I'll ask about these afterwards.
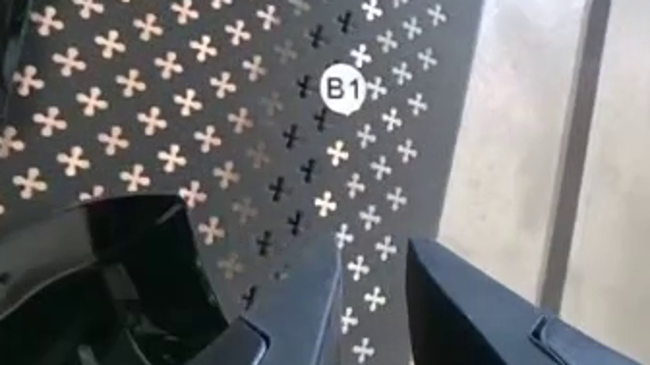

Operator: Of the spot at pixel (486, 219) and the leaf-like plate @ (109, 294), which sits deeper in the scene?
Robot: the spot at pixel (486, 219)
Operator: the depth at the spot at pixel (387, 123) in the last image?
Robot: around 0.201 metres
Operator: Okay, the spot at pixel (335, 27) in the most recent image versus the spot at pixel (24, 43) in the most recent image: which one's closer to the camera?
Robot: the spot at pixel (24, 43) in the most recent image
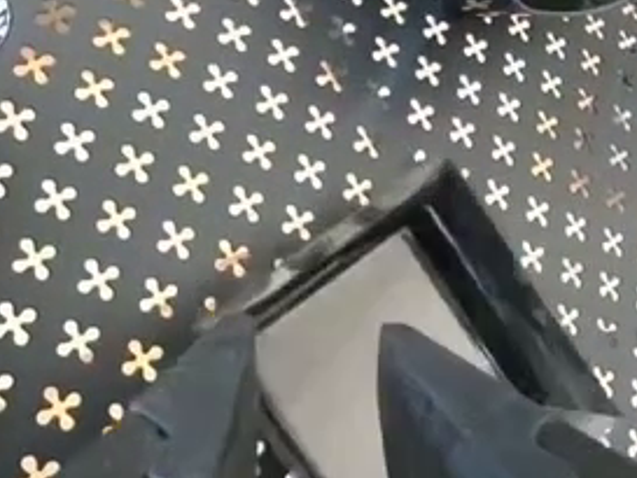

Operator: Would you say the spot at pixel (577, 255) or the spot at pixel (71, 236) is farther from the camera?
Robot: the spot at pixel (577, 255)
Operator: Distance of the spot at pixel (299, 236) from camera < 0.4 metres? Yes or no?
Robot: yes
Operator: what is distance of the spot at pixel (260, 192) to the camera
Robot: around 0.147 metres
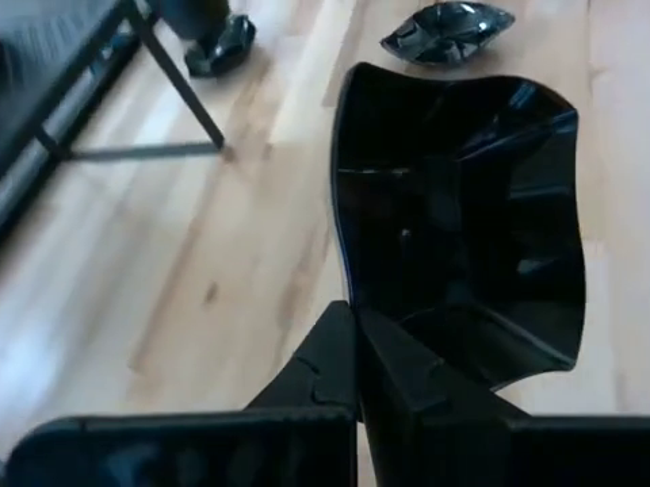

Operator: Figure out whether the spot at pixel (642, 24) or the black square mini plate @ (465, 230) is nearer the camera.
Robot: the black square mini plate @ (465, 230)
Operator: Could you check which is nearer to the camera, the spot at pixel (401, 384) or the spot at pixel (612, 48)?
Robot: the spot at pixel (401, 384)
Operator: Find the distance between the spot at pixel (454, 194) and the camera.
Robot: around 0.143 metres
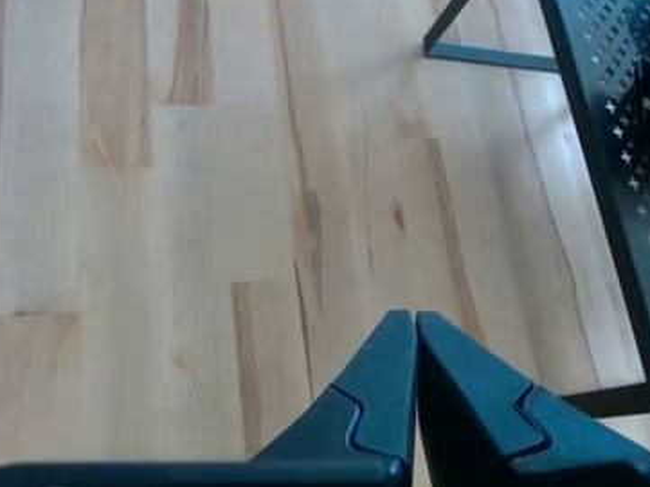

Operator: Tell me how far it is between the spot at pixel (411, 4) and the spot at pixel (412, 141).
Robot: around 0.138 metres
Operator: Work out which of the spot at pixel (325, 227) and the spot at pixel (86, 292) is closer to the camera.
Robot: the spot at pixel (86, 292)
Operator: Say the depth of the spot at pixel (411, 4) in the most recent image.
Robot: around 0.509 metres
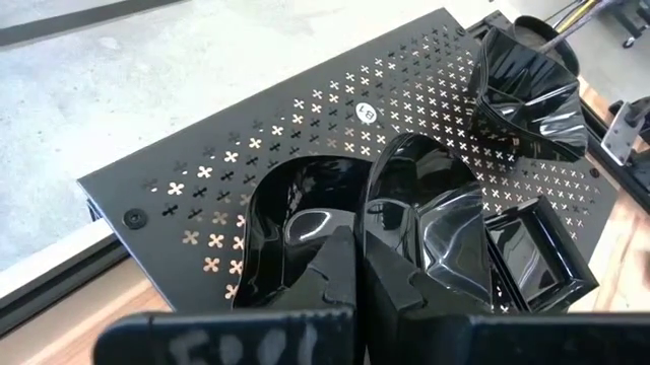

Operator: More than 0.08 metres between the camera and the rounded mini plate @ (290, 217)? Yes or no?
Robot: yes
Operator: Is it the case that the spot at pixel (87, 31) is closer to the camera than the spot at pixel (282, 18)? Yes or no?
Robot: yes
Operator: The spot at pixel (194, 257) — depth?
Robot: around 0.150 metres
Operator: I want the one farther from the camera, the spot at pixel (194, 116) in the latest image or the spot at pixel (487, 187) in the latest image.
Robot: the spot at pixel (194, 116) in the latest image
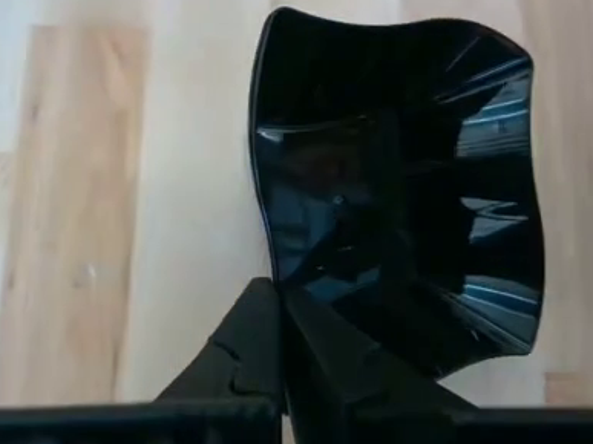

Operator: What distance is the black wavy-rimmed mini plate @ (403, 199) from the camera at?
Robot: around 0.131 metres
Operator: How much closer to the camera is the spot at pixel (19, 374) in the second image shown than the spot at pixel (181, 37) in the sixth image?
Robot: 0.052 metres
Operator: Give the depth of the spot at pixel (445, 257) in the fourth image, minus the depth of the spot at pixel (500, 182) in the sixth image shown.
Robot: 0.296 metres
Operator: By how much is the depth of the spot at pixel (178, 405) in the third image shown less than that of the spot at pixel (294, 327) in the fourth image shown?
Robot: 0.093 metres
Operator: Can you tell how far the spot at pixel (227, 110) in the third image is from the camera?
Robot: around 0.455 metres
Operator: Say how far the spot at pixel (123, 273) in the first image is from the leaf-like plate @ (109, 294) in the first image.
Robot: around 0.005 metres
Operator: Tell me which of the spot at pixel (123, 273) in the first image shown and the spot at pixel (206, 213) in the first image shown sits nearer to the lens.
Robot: the spot at pixel (123, 273) in the first image shown
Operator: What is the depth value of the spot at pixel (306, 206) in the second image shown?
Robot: around 0.151 metres
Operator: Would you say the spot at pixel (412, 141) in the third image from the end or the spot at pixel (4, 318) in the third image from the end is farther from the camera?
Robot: the spot at pixel (412, 141) in the third image from the end
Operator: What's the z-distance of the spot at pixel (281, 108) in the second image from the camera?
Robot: around 0.154 metres
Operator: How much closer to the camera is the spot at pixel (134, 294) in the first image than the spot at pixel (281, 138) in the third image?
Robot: 0.266 metres
